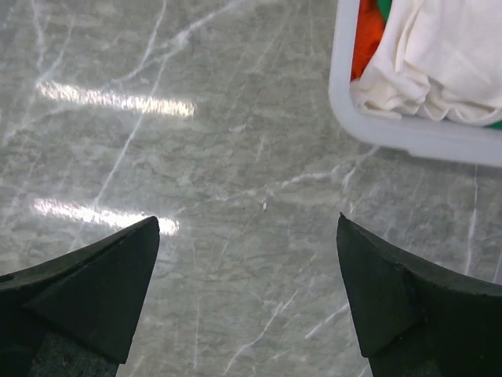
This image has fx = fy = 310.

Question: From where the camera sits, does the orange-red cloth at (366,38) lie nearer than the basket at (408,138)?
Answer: no

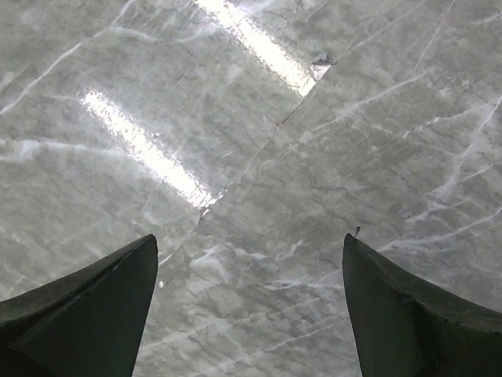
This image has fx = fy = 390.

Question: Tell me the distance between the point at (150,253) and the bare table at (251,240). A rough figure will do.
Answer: 9 cm

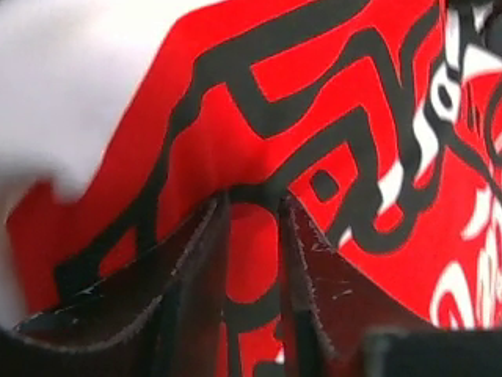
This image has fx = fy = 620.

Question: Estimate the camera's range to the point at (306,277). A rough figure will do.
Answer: 9 cm

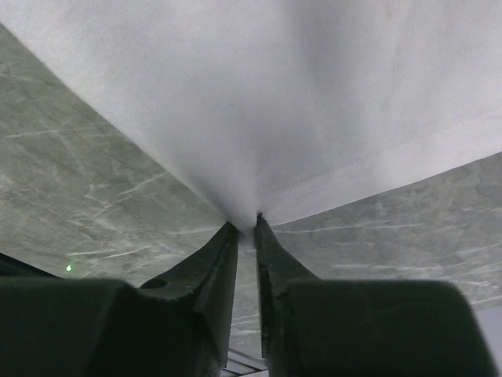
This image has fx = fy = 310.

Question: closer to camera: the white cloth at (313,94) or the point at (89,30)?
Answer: the point at (89,30)

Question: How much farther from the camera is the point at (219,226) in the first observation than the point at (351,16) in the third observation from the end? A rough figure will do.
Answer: 13 cm

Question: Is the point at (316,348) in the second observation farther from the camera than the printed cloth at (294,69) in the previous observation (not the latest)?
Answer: yes

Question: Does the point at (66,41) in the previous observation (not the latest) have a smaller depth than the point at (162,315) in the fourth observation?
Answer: no

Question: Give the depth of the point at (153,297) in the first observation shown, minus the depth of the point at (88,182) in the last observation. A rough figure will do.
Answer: 22 cm

